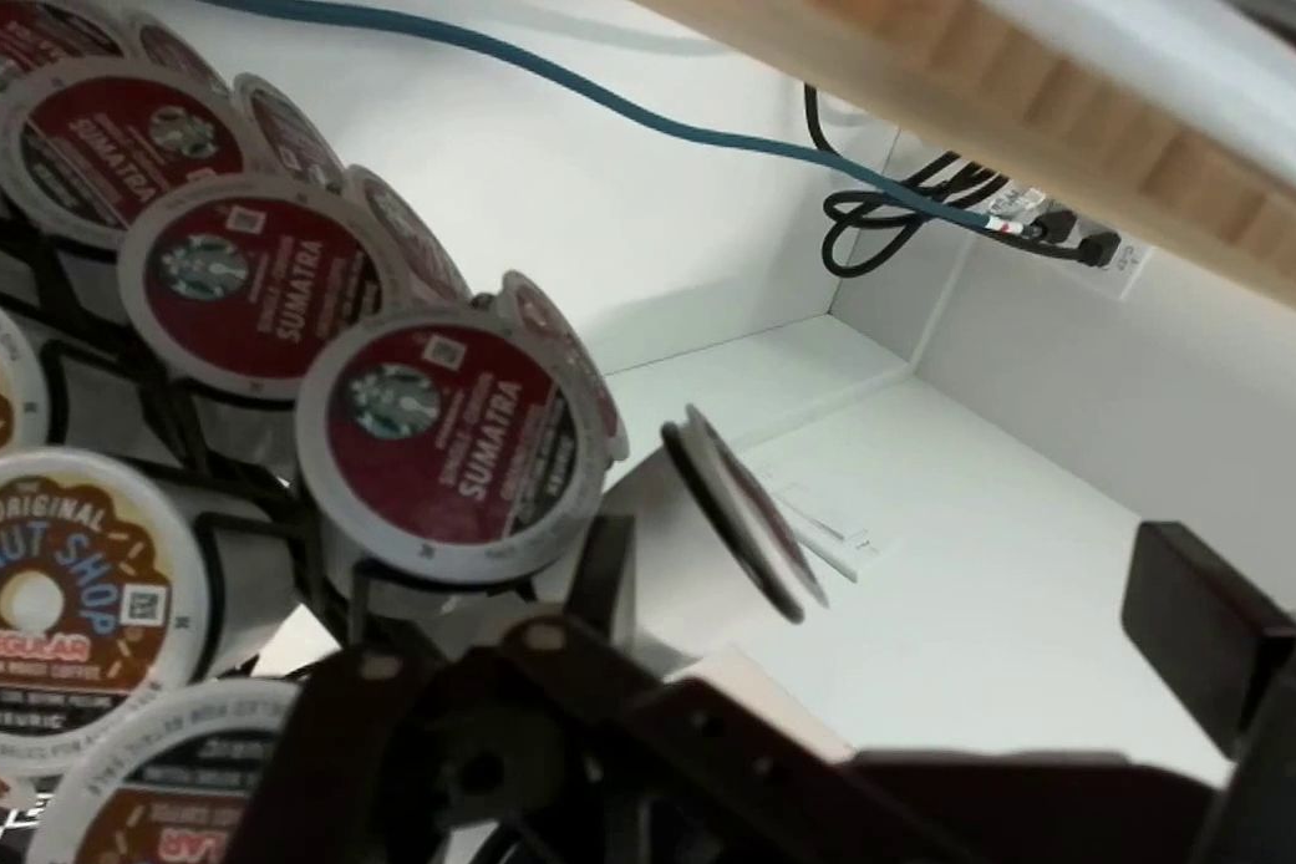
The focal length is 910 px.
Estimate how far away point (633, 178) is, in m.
0.573
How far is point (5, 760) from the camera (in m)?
0.140
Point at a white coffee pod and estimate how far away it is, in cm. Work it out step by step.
Pixel: (108, 132)
Edge pixels: (8, 196), (208, 91)
Apparent size = √((208 - 8)² + (196 - 91)²) = 226 px
Real size ≈ 4.8 cm
Depth = focal length · real size / apparent size = 910 · 4.8 / 226 = 19.3 cm
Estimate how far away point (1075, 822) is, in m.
0.087
